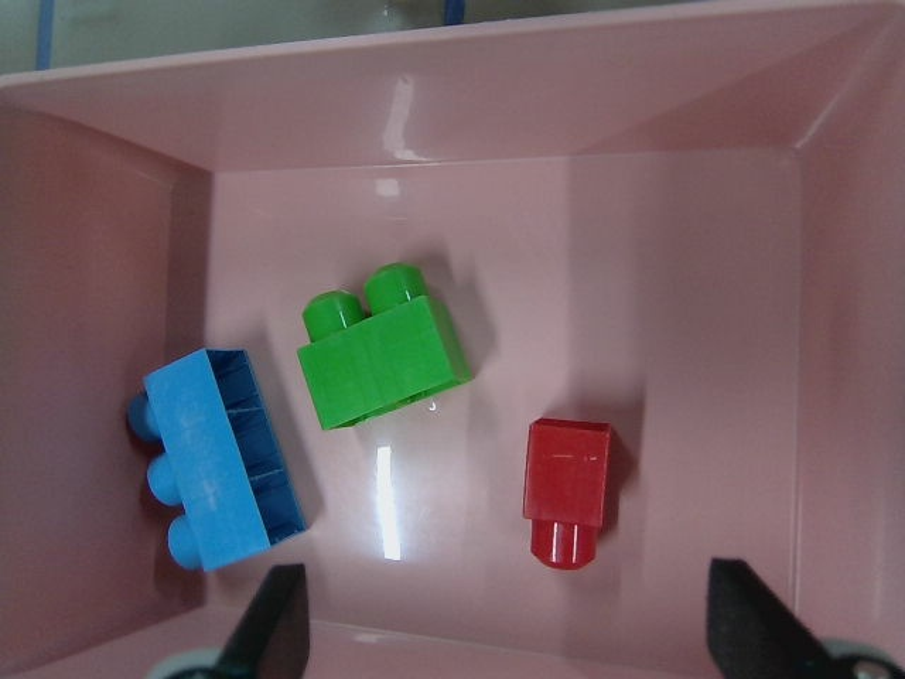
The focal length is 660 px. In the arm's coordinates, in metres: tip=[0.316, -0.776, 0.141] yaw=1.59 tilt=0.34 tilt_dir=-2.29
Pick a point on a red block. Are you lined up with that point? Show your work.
Red block: at (567, 451)
Spot straight below the gripper: (553, 514)
Offset right in the picture ≈ 0.006 m
Offset up in the picture ≈ 0.024 m
Picture right, in the arm's axes = (cos(yaw), sin(yaw)) = (cos(1.59), sin(1.59)) = (-0.019, 1.000)
Picture up, in the arm's axes = (-sin(yaw), cos(yaw)) = (-1.000, -0.019)
Move = offset right · picture right + offset up · picture up = 0.006 · (-0.019, 1.000) + 0.024 · (-1.000, -0.019) = (-0.024, 0.006) m
Target = tip + move = (0.316, -0.776) + (-0.024, 0.006) = (0.292, -0.770) m
Distance to move = √((-0.024)² + 0.006²) = 0.025 m
Lined up (within 0.02 m)? 0.025 ≥ 0.02, so no
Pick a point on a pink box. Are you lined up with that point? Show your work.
Pink box: at (645, 204)
Spot straight below the gripper: (553, 514)
Offset right in the picture ≈ 0.041 m
Offset up in the picture ≈ 0.128 m
Picture right, in the arm's axes = (cos(yaw), sin(yaw)) = (cos(1.59), sin(1.59)) = (-0.019, 1.000)
Picture up, in the arm's axes = (-sin(yaw), cos(yaw)) = (-1.000, -0.019)
Move = offset right · picture right + offset up · picture up = 0.041 · (-0.019, 1.000) + 0.128 · (-1.000, -0.019) = (-0.129, 0.039) m
Target = tip + move = (0.316, -0.776) + (-0.129, 0.039) = (0.187, -0.737) m
Distance to move = √((-0.129)² + 0.039²) = 0.135 m
Lined up (within 0.02 m)? 0.135 ≥ 0.02, so no
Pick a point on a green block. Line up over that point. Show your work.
Green block: at (382, 361)
Spot straight below the gripper: (553, 514)
Offset right in the picture ≈ -0.069 m
Offset up in the picture ≈ 0.062 m
Picture right, in the arm's axes = (cos(yaw), sin(yaw)) = (cos(1.59), sin(1.59)) = (-0.019, 1.000)
Picture up, in the arm's axes = (-sin(yaw), cos(yaw)) = (-1.000, -0.019)
Move = offset right · picture right + offset up · picture up = -0.069 · (-0.019, 1.000) + 0.062 · (-1.000, -0.019) = (-0.061, -0.070) m
Target = tip + move = (0.316, -0.776) + (-0.061, -0.070) = (0.255, -0.846) m
Distance to move = √((-0.061)² + (-0.070)²) = 0.093 m
Lined up already (within 0.02 m)? 0.093 ≥ 0.02, so no
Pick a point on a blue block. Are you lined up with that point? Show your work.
Blue block: at (221, 467)
Spot straight below the gripper: (553, 514)
Offset right in the picture ≈ -0.148 m
Offset up in the picture ≈ 0.019 m
Picture right, in the arm's axes = (cos(yaw), sin(yaw)) = (cos(1.59), sin(1.59)) = (-0.019, 1.000)
Picture up, in the arm's axes = (-sin(yaw), cos(yaw)) = (-1.000, -0.019)
Move = offset right · picture right + offset up · picture up = -0.148 · (-0.019, 1.000) + 0.019 · (-1.000, -0.019) = (-0.016, -0.148) m
Target = tip + move = (0.316, -0.776) + (-0.016, -0.148) = (0.300, -0.924) m
Distance to move = √((-0.016)² + (-0.148)²) = 0.149 m
Lined up (within 0.02 m)? 0.149 ≥ 0.02, so no
